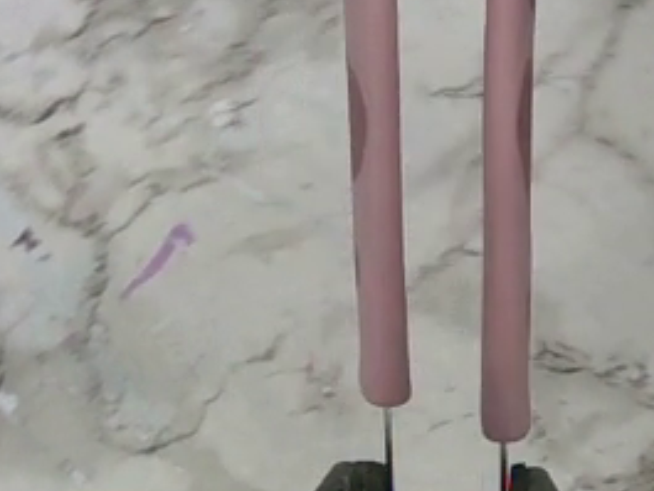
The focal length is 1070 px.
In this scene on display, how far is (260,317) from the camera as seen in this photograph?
280 mm

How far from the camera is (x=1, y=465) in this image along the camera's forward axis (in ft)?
1.002

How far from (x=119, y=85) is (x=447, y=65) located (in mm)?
79

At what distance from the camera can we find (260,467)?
0.291 metres

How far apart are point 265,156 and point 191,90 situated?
0.023 meters

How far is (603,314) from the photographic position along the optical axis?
0.263m

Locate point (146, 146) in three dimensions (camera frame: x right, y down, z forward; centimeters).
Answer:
(-4.2, -2.3, 27.4)

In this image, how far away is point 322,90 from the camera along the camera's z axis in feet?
0.860

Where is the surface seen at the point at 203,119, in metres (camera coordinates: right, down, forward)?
(-0.028, -0.030, 0.270)

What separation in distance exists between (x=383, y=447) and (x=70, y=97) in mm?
118

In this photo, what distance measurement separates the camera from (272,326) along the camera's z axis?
280 millimetres

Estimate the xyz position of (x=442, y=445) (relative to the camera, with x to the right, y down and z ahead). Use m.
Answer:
(0.031, 0.053, 0.280)

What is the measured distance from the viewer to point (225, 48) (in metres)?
0.264

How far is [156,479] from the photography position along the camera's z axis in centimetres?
29.8

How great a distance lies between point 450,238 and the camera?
0.869 ft

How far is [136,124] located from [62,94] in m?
0.019
